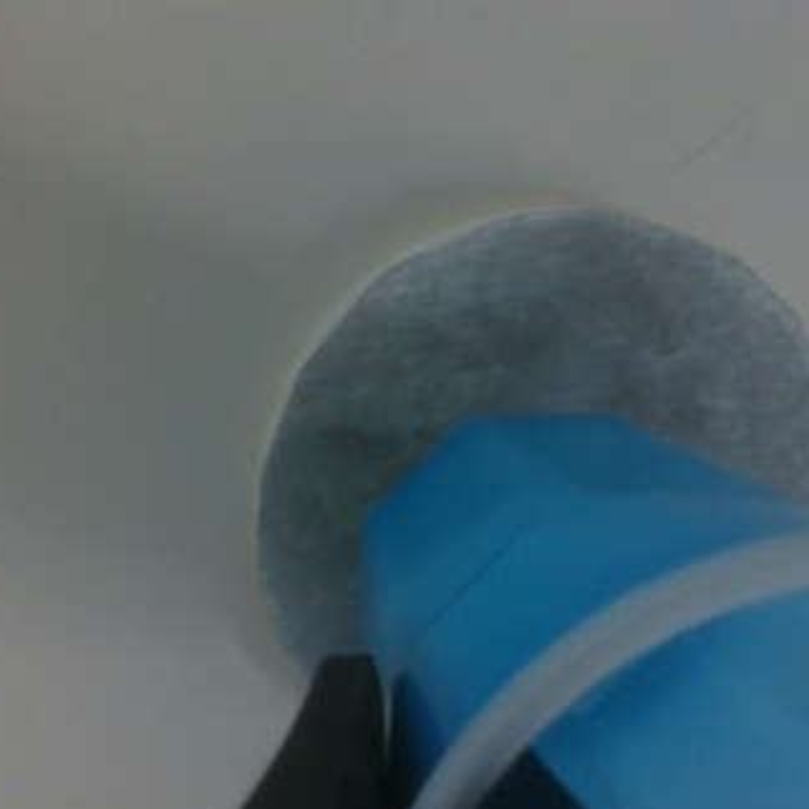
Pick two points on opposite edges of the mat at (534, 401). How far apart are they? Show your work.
Physical span ≈ 8.7 cm
Endpoints: (260, 485), (798, 321)
Apparent span = sqrt((798 - 260)^2 + (485 - 321)^2) = 562 px
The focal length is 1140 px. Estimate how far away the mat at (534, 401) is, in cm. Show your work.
Distance from the camera = focal length * physical span / apparent span = 1140 * 8.7 / 562 = 17.6 cm
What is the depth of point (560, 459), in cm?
17.9
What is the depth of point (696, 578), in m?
0.189
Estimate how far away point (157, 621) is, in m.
0.173
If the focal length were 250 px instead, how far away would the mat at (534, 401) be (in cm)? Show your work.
Distance from the camera = focal length * physical span / apparent span = 250 * 8.7 / 562 = 3.9 cm
